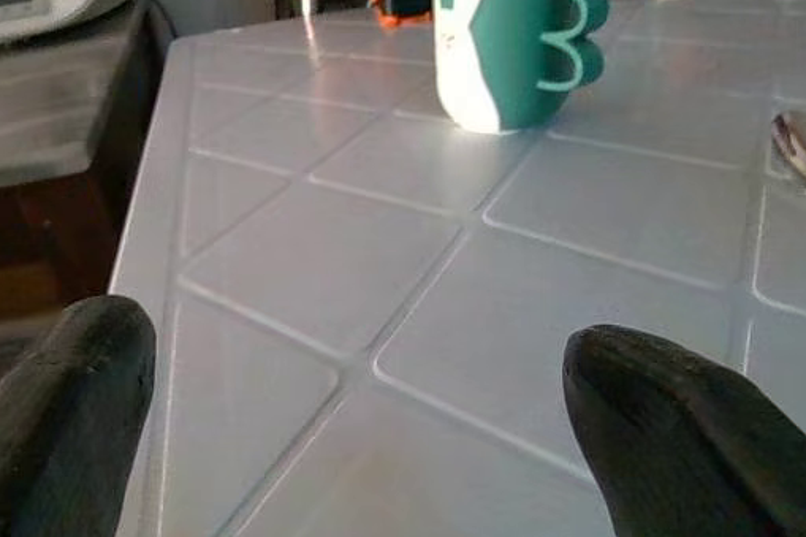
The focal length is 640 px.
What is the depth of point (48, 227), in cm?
48.6
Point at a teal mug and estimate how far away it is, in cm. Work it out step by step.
Location: (517, 5)
Edges: (436, 38), (593, 31)
Apparent size = √((593 - 436)² + (38 - 31)²) = 157 px
Physical size ≈ 8.3 cm
Distance = focal length · physical size / apparent size = 640 · 8.3 / 157 = 33.8 cm
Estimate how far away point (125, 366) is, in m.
0.09
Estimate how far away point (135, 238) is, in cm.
32.1
